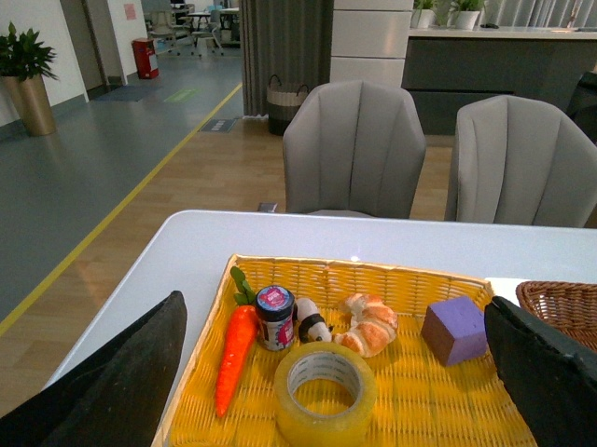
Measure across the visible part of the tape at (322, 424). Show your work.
Physical size: about 10.4 cm
Opposite edges: (276, 394), (376, 394)
Size in the image = 376 - 276 = 100 px
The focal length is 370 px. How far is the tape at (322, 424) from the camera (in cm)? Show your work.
Depth = focal length * physical size / size in the image = 370 * 10.4 / 100 = 38.5 cm
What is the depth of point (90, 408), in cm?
6.2
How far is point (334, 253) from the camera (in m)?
0.710
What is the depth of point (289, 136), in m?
1.079
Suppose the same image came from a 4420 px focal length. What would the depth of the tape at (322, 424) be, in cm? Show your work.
Depth = focal length * physical size / size in the image = 4420 * 10.4 / 100 = 459.7 cm
